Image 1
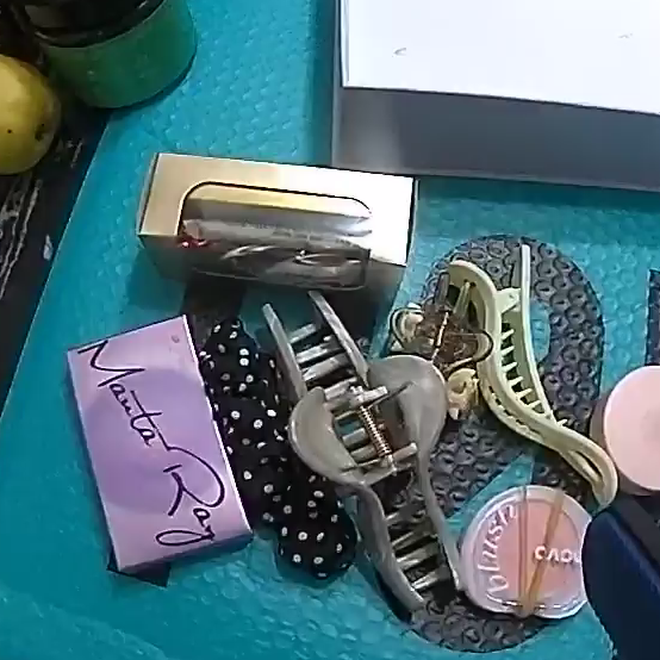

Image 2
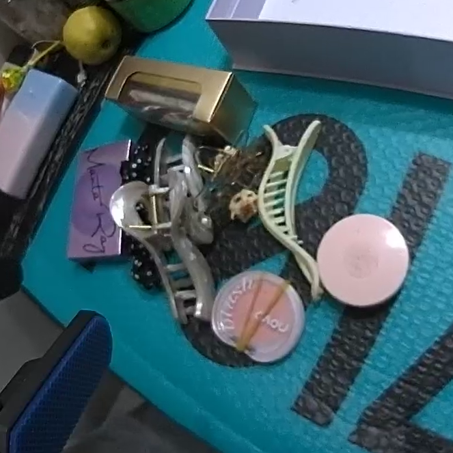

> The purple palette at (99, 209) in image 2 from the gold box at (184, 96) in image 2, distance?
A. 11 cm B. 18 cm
A
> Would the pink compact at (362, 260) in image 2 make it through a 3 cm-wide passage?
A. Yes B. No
B
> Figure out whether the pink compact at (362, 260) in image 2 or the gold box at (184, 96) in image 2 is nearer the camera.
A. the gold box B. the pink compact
B
